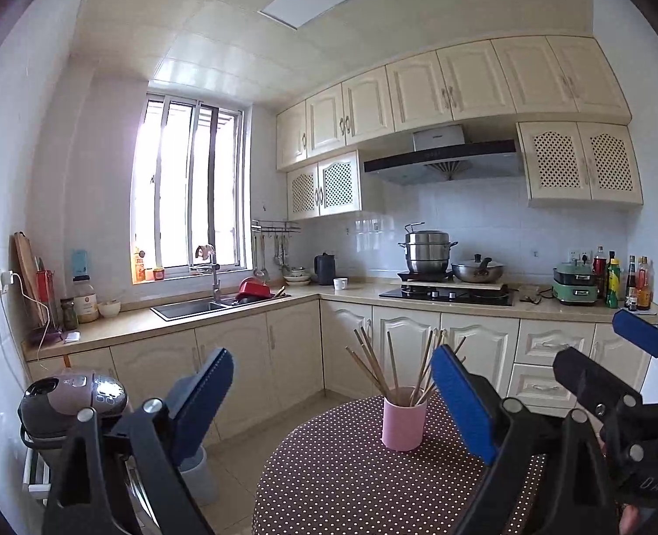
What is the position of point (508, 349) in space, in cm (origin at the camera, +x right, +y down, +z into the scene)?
(83.6, 37.3, 100.8)

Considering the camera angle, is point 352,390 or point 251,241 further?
point 251,241

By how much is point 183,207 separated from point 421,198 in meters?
1.71

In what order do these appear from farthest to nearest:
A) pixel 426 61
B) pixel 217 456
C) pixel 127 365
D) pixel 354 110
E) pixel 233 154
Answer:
pixel 233 154, pixel 354 110, pixel 426 61, pixel 217 456, pixel 127 365

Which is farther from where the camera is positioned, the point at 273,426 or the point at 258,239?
the point at 258,239

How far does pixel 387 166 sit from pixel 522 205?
912 millimetres

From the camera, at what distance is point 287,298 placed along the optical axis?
1.63 meters

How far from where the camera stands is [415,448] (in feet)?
1.34

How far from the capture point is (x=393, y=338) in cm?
143.3

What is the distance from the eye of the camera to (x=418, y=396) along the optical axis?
44.9 centimetres

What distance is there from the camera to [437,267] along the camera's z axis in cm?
147.9

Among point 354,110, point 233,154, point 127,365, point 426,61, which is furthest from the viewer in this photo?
point 233,154

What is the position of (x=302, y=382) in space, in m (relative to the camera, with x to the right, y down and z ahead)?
(-0.174, 0.758, 1.653)

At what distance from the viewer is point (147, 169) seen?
143.5cm

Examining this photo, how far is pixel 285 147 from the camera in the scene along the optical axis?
6.876 feet

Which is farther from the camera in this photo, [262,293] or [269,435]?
[262,293]

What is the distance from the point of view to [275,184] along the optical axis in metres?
2.19

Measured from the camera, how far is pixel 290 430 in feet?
4.58

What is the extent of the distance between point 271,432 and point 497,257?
1.78 m

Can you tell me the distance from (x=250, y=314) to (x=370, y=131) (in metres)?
1.32

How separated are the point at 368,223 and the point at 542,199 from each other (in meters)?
1.36

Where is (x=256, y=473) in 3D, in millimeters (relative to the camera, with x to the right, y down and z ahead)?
(-361, 1006, 1003)

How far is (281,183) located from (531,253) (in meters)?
2.01
